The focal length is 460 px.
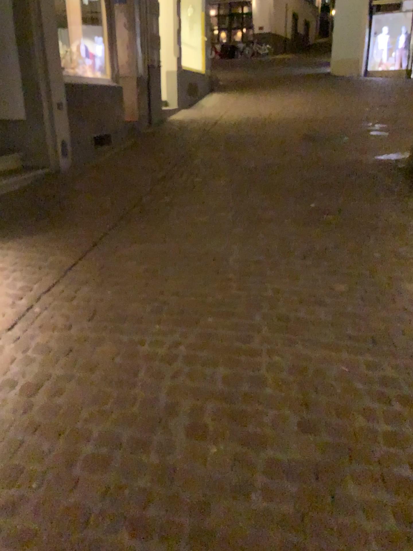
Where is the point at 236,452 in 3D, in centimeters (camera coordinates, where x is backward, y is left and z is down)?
(-167, -11, 66)

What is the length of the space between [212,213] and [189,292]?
4.61ft

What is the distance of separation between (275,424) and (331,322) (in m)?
0.83

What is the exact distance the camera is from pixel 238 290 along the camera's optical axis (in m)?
2.77

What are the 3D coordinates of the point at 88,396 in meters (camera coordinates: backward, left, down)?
(-1.95, 0.50, 0.54)

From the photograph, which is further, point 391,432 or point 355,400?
point 355,400

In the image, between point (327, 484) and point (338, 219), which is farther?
point (338, 219)

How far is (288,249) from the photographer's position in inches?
130

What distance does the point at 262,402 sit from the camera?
6.24ft

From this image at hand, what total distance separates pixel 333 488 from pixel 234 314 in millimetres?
1134

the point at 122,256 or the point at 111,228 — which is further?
the point at 111,228

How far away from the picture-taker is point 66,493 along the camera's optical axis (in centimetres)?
152

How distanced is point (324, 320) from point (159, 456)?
3.97 ft

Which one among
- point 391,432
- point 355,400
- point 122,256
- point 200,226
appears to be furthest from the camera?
point 200,226

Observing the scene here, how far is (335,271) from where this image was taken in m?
3.00

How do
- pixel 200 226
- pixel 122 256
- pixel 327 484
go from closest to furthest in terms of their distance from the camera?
pixel 327 484, pixel 122 256, pixel 200 226

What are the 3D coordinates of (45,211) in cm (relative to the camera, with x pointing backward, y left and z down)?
(-418, 146, -53)

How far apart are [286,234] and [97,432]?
2.26 metres

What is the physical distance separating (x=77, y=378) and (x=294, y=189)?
318cm

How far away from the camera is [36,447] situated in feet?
5.61

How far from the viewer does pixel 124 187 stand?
485 cm

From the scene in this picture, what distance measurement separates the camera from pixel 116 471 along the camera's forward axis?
1.60 metres

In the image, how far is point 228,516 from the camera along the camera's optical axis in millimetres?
1441
